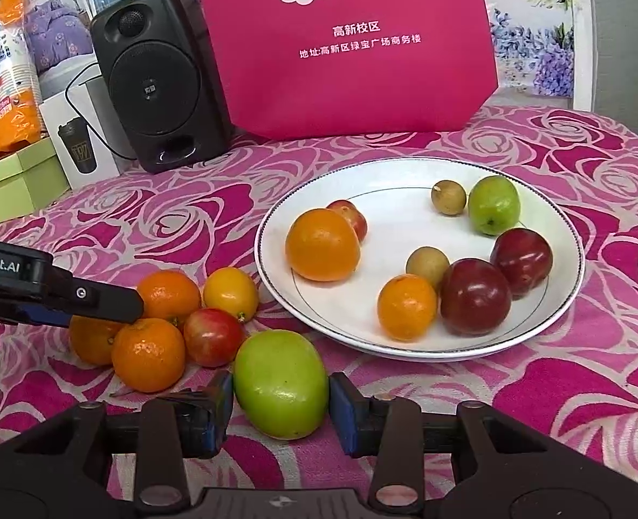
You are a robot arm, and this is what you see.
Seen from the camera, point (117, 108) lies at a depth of 42 cm.
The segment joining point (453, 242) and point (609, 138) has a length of 30 cm.
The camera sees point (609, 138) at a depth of 36 cm.
